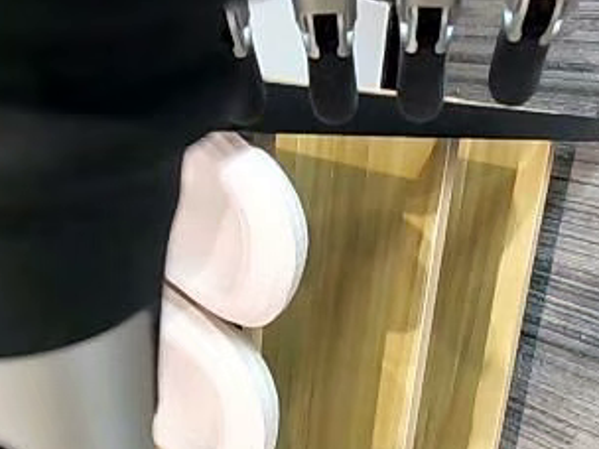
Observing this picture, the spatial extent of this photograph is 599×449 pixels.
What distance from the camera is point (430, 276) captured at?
447 mm

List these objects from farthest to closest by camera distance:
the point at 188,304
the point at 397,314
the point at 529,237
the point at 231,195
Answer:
1. the point at 529,237
2. the point at 397,314
3. the point at 188,304
4. the point at 231,195

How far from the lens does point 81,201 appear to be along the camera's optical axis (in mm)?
49

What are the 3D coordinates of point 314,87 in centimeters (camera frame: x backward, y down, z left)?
(-17.2, -3.8, -0.5)

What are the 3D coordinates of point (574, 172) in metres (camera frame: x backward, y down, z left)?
(-0.629, -0.054, -0.287)

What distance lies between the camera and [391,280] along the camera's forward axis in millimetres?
466

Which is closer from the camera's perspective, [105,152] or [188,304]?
[105,152]

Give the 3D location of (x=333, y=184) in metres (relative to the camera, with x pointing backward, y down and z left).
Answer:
(-0.490, -0.032, -0.029)

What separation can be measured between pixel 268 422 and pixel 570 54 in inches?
20.34

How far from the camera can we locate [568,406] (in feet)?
2.140

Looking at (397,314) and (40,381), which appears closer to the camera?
(40,381)

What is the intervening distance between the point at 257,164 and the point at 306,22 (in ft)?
0.444

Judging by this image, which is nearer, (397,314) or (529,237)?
(397,314)

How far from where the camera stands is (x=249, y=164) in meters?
0.281

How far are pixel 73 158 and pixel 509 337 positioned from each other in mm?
614

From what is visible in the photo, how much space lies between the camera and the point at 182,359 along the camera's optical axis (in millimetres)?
315

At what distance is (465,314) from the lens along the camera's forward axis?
0.626m

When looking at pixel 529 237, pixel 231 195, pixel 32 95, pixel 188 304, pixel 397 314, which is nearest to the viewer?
pixel 32 95

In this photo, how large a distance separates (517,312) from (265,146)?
1.319 ft

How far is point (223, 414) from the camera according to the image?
29.6 centimetres

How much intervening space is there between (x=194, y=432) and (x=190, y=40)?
29.4 cm

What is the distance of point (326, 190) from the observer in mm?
495

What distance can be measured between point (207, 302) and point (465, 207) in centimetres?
38.1
